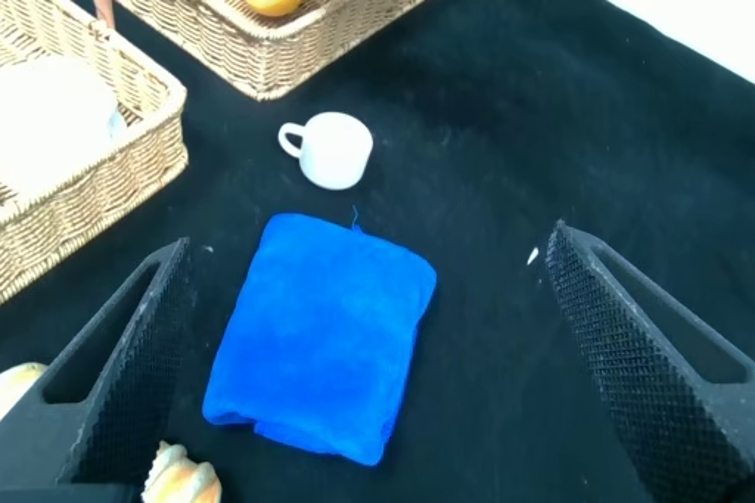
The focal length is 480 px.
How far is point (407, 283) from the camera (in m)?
0.326
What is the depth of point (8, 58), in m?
0.401
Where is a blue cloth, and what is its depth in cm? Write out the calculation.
Position in the image: (320, 337)
Endpoints: (235, 310), (409, 362)
Size in pixels = √((409 - 235)² + (362 - 310)²) = 182 px
True size ≈ 11.4 cm
Distance = focal length × true size / size in pixels = 480 × 11.4 / 182 = 30.1 cm
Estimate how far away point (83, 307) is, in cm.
30.7
